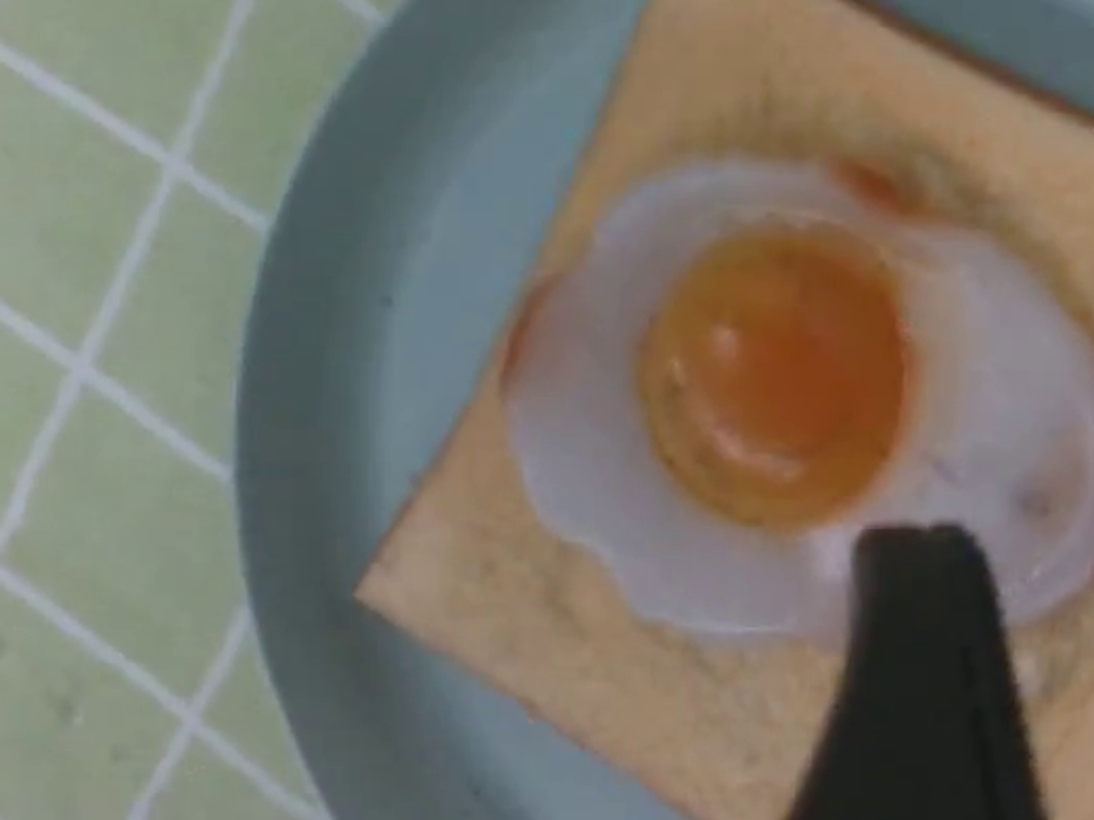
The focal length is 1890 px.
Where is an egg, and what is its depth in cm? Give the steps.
Position in the image: (804, 369)
Endpoints: (801, 161), (836, 632)
Span in pixels = √((836 - 801)² + (632 - 161)²) = 472 px
Real span ≈ 6.6 cm
Depth = focal length × real span / span in pixels = 1890 × 6.6 / 472 = 26.4 cm
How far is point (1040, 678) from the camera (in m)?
0.255
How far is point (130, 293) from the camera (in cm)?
32.4
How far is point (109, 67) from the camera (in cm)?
32.4
